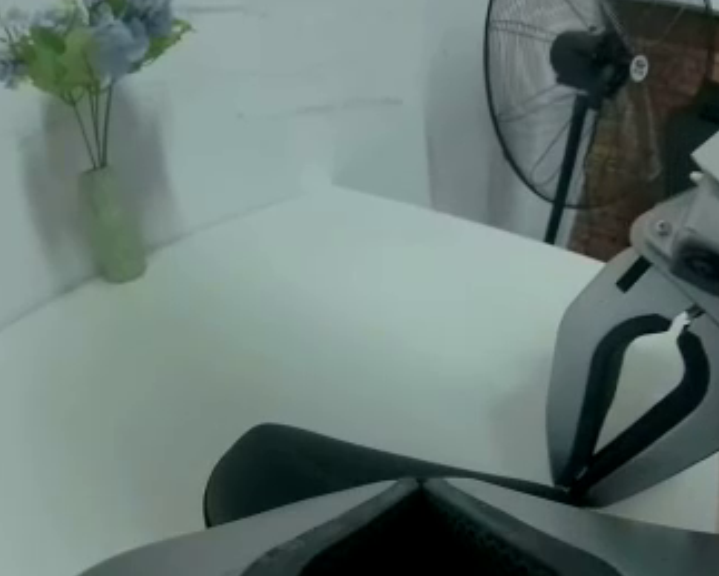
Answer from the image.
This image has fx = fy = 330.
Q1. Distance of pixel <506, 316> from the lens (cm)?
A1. 26.9 cm.

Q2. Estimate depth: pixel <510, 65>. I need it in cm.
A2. 59.8 cm.

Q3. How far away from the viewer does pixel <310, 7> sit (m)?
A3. 0.449 m.

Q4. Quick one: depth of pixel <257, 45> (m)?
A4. 0.424 m.

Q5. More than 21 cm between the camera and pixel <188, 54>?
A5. Yes.

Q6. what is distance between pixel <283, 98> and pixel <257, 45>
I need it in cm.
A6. 8.8 cm.

